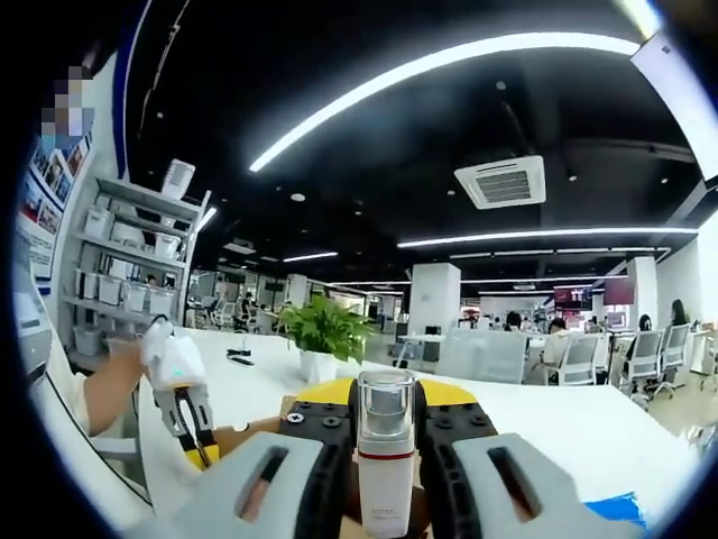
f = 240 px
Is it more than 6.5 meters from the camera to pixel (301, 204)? no
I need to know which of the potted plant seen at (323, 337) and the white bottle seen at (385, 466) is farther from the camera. potted plant
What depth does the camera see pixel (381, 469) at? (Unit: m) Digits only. 0.08
